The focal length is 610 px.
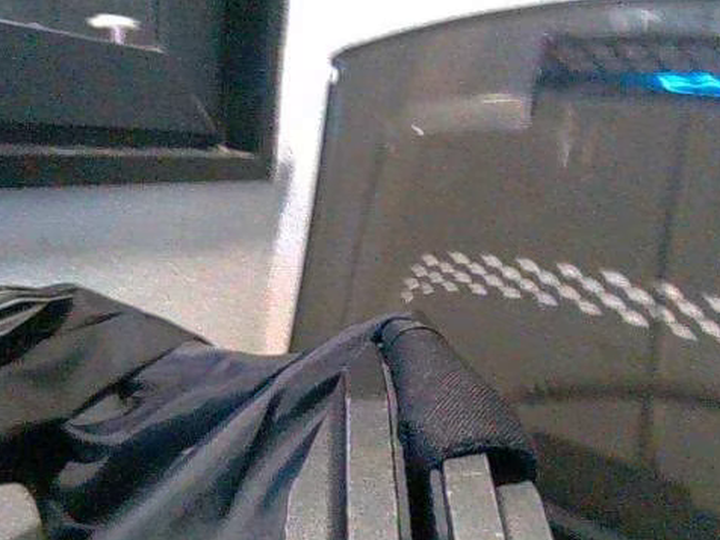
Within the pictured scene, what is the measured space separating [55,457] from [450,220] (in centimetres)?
23.1

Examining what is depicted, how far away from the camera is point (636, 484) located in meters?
0.307

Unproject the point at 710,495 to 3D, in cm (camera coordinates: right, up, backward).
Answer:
(16.3, -10.5, -29.1)

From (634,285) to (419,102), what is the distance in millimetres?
152

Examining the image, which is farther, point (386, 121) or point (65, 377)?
point (386, 121)

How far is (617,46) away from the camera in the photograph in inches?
11.70

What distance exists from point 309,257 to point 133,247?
0.195 meters

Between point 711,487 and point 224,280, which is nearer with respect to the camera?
point 711,487

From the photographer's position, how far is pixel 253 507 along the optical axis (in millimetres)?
121

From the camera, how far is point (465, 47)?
1.112 feet

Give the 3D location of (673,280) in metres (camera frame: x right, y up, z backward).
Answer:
(0.145, -0.005, -0.290)

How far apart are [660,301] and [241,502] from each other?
0.238m

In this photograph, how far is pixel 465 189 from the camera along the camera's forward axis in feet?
1.118

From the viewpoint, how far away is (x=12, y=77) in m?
0.411

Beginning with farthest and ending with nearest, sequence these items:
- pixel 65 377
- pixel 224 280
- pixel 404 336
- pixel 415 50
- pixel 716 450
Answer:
1. pixel 224 280
2. pixel 415 50
3. pixel 716 450
4. pixel 65 377
5. pixel 404 336

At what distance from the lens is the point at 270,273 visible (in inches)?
24.68

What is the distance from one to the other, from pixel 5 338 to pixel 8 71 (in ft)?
0.929

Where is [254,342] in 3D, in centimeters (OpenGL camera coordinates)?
(-11.5, -7.9, -66.0)

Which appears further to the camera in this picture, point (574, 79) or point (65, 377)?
point (574, 79)

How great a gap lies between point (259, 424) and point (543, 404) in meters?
0.232

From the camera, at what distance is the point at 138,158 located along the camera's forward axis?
474 mm

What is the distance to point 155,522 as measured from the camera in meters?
0.127

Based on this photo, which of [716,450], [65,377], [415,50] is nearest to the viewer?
[65,377]
